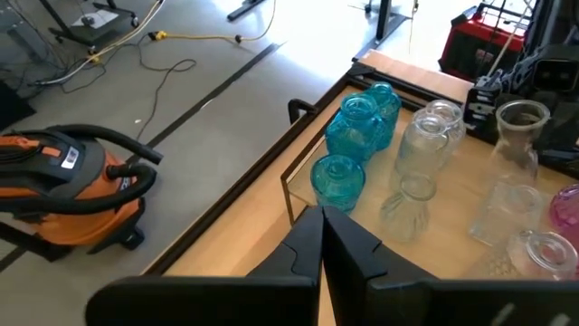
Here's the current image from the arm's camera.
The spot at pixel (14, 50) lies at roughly 2.4 metres from the camera.
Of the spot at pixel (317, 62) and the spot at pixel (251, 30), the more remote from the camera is the spot at pixel (251, 30).
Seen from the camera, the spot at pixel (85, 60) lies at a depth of 2.4 metres.
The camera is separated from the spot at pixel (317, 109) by 0.7 metres.
